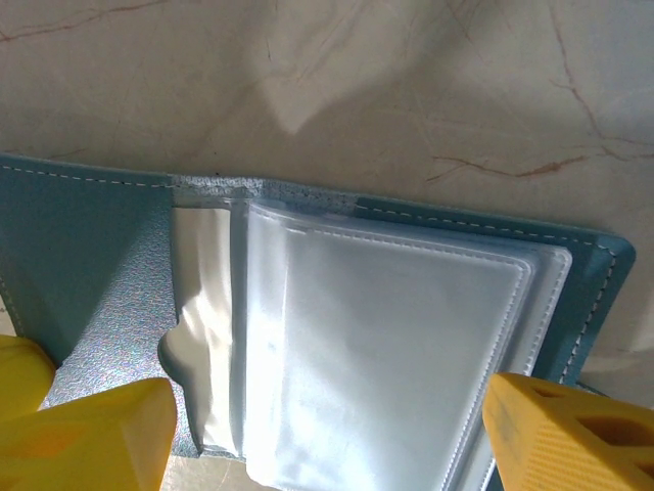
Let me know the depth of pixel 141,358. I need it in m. approximately 0.122 m
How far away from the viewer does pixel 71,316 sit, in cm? approximately 11.9 cm
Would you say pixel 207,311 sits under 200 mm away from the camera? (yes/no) yes
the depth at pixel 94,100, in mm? approximately 96 mm
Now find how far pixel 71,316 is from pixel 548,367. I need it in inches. approximately 5.2 in
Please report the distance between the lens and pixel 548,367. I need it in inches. approximately 3.9 in
